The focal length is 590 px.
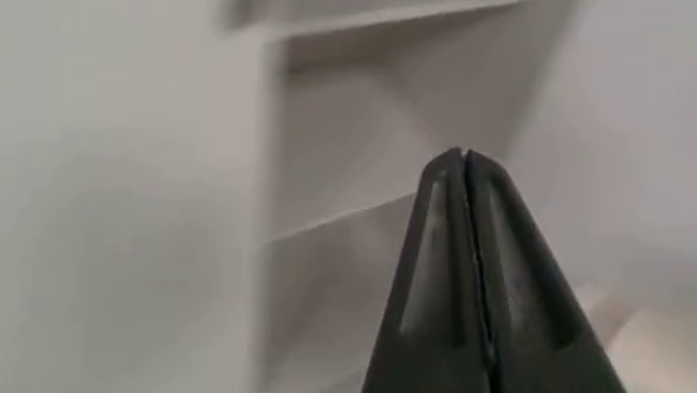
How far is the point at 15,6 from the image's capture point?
19.5 cm

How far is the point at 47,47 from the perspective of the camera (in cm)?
20.8

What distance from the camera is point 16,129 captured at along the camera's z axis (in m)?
0.222

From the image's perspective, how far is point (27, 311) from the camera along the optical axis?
0.286 metres

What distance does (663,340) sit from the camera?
0.303 m

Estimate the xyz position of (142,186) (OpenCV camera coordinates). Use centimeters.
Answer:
(-9.1, -0.4, 27.3)

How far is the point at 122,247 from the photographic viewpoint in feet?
0.955

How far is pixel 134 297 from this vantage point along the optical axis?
0.320m

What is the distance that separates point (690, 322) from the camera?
1.026ft

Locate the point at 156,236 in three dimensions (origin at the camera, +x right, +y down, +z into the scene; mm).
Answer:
(-93, 20, 299)

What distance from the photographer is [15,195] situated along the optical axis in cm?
24.1

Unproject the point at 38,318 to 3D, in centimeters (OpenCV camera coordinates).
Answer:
(-14.5, 5.8, 29.3)

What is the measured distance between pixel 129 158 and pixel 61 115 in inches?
1.44
